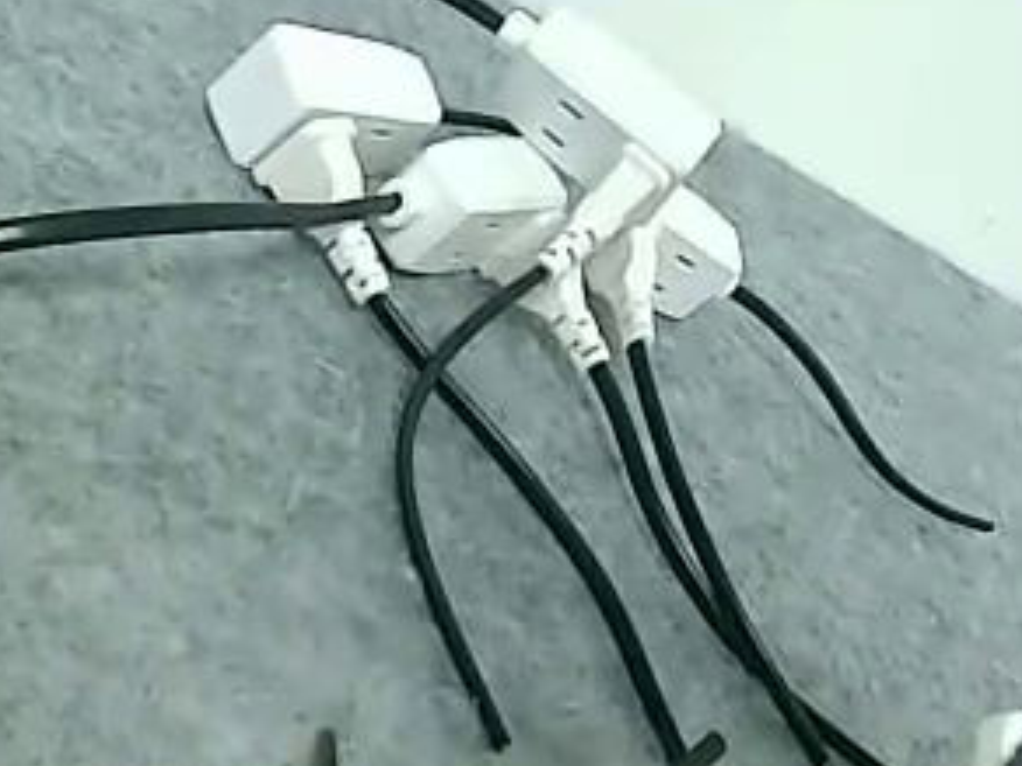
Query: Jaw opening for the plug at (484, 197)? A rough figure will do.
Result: I'd estimate 3 centimeters.
